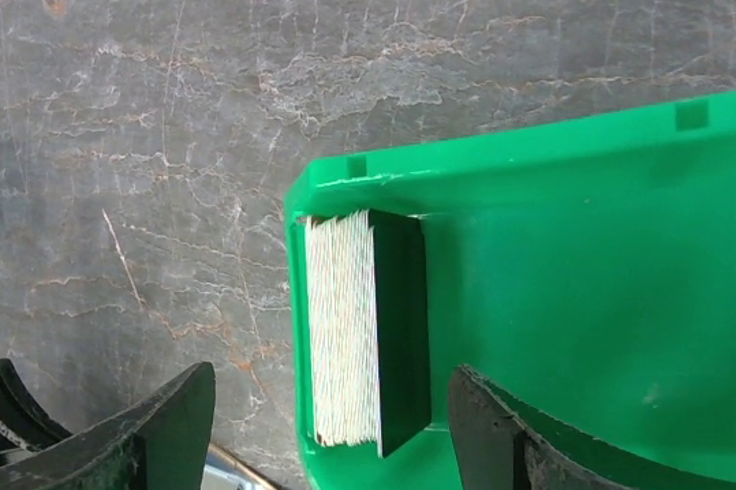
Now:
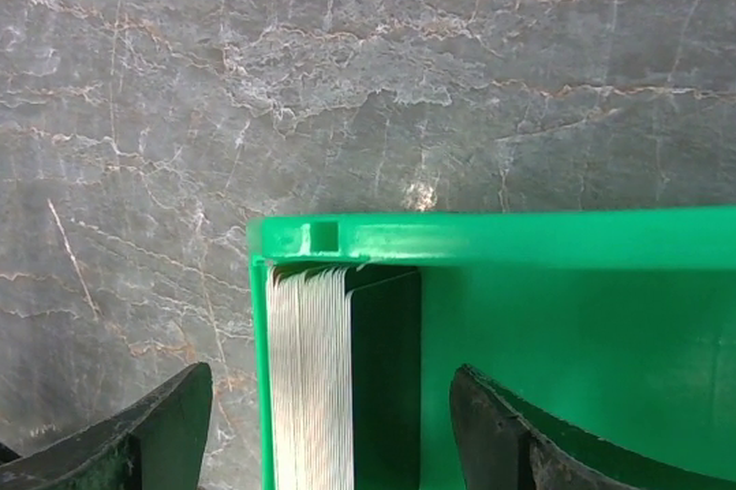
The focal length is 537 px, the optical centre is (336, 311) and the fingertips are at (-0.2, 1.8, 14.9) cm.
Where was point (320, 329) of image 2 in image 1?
[349, 258]
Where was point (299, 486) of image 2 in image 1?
[334, 396]
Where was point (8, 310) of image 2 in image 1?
[59, 312]
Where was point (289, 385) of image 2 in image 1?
[324, 314]
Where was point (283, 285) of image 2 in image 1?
[318, 229]
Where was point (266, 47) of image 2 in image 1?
[295, 71]
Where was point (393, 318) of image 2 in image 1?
[405, 261]
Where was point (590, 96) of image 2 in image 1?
[546, 88]
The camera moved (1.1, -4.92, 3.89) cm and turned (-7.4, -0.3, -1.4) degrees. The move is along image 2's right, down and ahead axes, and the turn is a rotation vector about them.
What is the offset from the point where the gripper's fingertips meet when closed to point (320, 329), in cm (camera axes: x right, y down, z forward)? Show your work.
Same point in image 1: (349, 258)
Lens distortion: small
Corrected for the turn = (349, 258) rotated by (7.4, 0.3, 1.4) degrees = (354, 187)
Parallax in y = 187 - 329 = -142 px
Pixels from centre = 187 - 311 = -124 px
Depth = (focal length × move down - pixels from centre × move ahead) / parallax = (537 × (-4.92) - (-124) × 3.89) / (-142) = (-2642.04 - (-482.36)) / (-142) = -2159.68 / (-142) = 15.2 cm
Right of the camera = (x - centre x) × depth / focal length = (320 - 336) × 15.2 / 537 = -0.5 cm
Down from the camera = (y - centre y) × depth / focal length = (329 - 311) × 15.2 / 537 = 0.5 cm
Offset = (right, down, depth) - fingertips = (-0.5, 0.5, 15.2) - (-0.2, 1.8, 14.9) = (-0.3, -1.3, 0.3) cm
Between the fingers? maybe
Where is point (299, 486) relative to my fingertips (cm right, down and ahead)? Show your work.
Same point in image 1: (334, 396)
Lens distortion: small
Corrected for the turn = (334, 396) rotated by (7.4, 0.3, 1.4) degrees = (336, 326)
Parallax in y = 326 - 486 = -160 px
Pixels from centre = 326 - 311 = 15 px
Depth = (focal length × move down - pixels from centre × move ahead) / parallax = (537 × (-4.92) - 15 × 3.89) / (-160) = (-2642.04 - 58.35) / (-160) = -2700.39 / (-160) = 16.9 cm
Right of the camera = (x - centre x) × depth / focal length = (299 - 336) × 16.9 / 537 = -1.2 cm
Down from the camera = (y - centre y) × depth / focal length = (486 - 311) × 16.9 / 537 = 5.5 cm
Offset = (right, down, depth) - fingertips = (-1.2, 5.5, 16.9) - (-0.2, 1.8, 14.9) = (-1.0, 3.7, 2.0) cm
Between the fingers? no
